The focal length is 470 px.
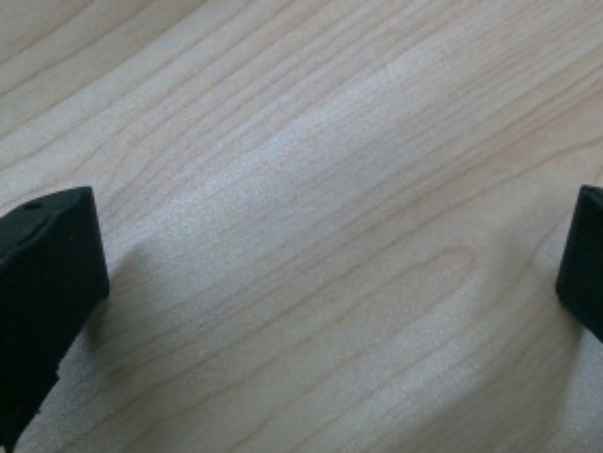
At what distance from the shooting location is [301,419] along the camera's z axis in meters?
0.087

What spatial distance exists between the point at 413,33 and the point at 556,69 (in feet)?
0.122

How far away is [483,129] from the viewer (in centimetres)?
11.0

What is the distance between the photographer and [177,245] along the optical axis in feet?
0.325

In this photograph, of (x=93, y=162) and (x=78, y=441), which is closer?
(x=78, y=441)

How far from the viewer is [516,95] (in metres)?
0.114

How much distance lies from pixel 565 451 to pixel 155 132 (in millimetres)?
107

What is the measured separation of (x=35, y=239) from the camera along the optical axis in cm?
6.8

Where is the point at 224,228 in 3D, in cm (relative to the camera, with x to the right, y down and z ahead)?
(-1.7, 0.0, 10.1)

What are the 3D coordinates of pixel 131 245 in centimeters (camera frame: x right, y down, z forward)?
(-3.6, 0.4, 9.9)

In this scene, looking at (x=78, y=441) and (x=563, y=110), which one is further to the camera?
(x=563, y=110)

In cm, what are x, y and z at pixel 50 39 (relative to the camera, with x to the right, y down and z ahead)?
(-6.5, -4.8, 11.8)

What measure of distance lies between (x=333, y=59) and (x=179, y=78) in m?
0.039

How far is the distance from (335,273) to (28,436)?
6.5 centimetres

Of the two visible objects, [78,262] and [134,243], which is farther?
[134,243]

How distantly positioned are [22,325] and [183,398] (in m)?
0.034

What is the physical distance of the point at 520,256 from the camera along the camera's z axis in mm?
99

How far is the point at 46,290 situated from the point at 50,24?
0.085 meters

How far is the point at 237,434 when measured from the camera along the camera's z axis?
8.6 cm

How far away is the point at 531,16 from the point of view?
0.123m

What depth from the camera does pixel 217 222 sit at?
0.101m
